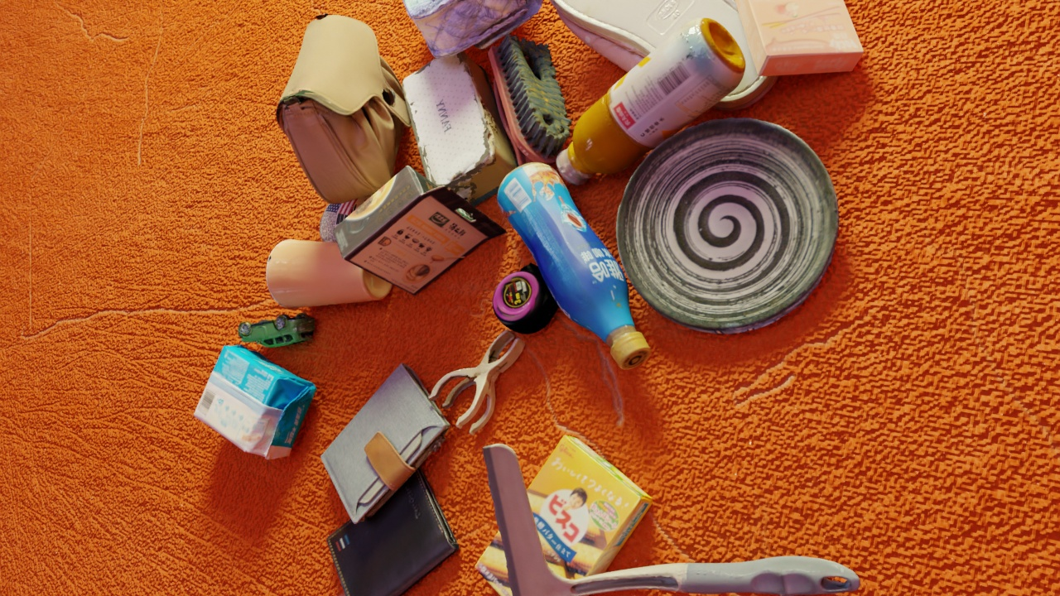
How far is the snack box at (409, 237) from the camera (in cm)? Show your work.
Opposite edges: (335, 236), (503, 229)
True size ≈ 16.7 cm
Size in pixels = √((503 − 335)² + (236 − 229)²) = 168 px
Focal length ≈ 760 px
Depth = focal length × true size ÷ size in pixels = 760 × 16.7 ÷ 168 = 75.5 cm
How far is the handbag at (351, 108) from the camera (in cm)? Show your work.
Opposite edges: (341, 15), (341, 203)
True size ≈ 20.2 cm
Size in pixels = 203 − 15 = 188 px
Depth = focal length × true size ÷ size in pixels = 760 × 20.2 ÷ 188 = 81.7 cm
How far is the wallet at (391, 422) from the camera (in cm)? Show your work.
Opposite edges: (428, 393), (337, 494)
True size ≈ 13.1 cm
Size in pixels = √((428 − 337)² + (494 − 393)²) = 136 px
Depth = focal length × true size ÷ size in pixels = 760 × 13.1 ÷ 136 = 73.2 cm
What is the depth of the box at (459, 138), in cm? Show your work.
Opposite edges: (431, 60), (481, 201)
True size ≈ 16.1 cm
Size in pixels = √((481 − 431)² + (201 − 60)²) = 150 px
Depth = focal length × true size ÷ size in pixels = 760 × 16.1 ÷ 150 = 81.6 cm
